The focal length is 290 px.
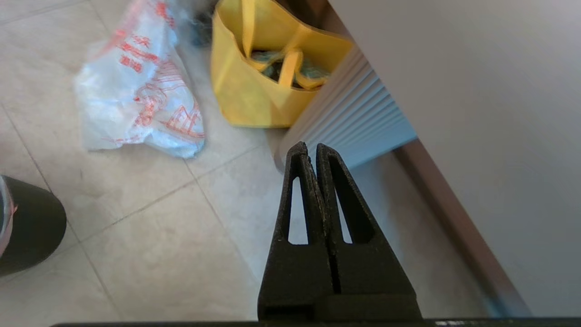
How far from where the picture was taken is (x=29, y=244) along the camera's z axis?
0.548 meters

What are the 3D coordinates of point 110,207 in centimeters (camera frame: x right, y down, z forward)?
(-45.2, 10.9, 71.2)

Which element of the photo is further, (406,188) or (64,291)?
(406,188)

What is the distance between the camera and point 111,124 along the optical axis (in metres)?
0.642

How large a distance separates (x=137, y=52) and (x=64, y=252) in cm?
49.3

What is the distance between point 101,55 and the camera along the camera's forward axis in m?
0.619

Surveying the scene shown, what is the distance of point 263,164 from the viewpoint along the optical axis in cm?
83.0

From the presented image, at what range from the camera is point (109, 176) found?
725 millimetres

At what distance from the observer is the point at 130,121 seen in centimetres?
65.3

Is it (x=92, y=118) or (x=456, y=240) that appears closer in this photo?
(x=92, y=118)

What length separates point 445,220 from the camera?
87.5 centimetres

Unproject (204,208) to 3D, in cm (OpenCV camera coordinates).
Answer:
(-23.7, 12.0, 78.0)

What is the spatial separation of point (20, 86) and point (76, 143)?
0.204m

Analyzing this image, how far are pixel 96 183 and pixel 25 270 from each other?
0.764 feet

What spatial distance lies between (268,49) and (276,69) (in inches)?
3.07

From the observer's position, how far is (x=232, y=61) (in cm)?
63.8

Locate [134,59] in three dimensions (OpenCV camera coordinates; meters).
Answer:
(-0.338, -0.220, 0.613)

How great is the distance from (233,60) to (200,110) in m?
0.228

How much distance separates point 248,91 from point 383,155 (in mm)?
469

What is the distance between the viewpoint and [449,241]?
2.893 feet

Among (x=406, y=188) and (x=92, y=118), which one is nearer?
(x=92, y=118)
